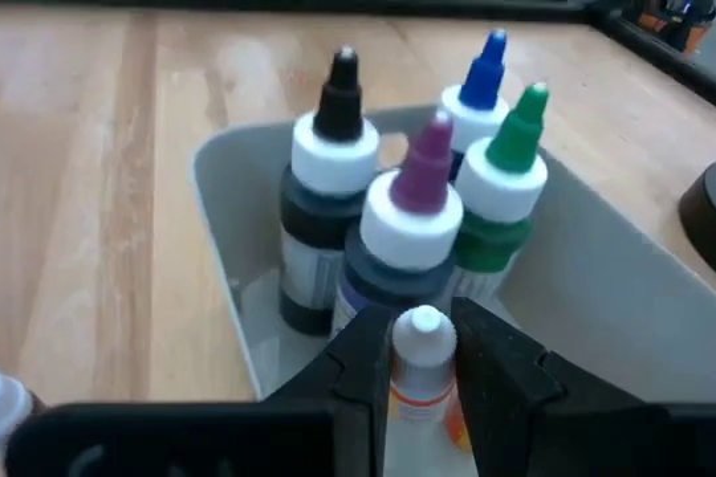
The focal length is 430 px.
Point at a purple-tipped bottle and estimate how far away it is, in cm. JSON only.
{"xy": [398, 259], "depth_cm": 11.7}
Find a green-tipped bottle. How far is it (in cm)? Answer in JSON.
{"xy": [501, 179], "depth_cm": 13.2}
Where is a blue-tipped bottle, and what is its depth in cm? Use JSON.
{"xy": [475, 105], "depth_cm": 15.7}
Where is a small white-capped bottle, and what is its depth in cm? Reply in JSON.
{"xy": [424, 331], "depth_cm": 9.0}
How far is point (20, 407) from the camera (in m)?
0.13
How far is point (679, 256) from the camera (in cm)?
27.3
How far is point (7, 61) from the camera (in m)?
0.31
